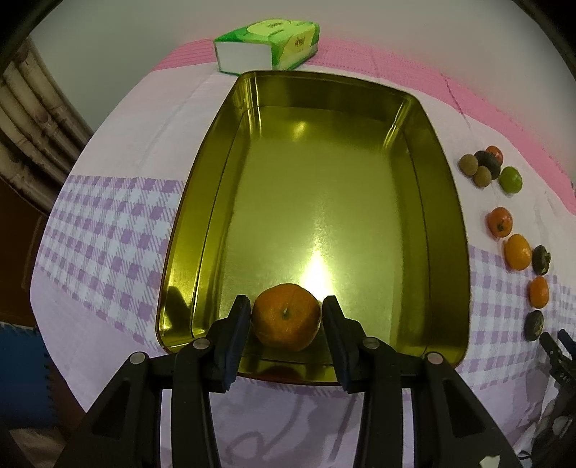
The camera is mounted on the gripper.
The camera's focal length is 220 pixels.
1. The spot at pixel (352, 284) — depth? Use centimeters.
14.8
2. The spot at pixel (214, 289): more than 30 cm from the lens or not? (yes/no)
no
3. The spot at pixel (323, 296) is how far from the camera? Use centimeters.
14.5
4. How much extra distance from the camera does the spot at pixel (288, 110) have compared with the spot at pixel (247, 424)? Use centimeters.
8.4
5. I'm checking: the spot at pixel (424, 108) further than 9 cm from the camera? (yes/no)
yes
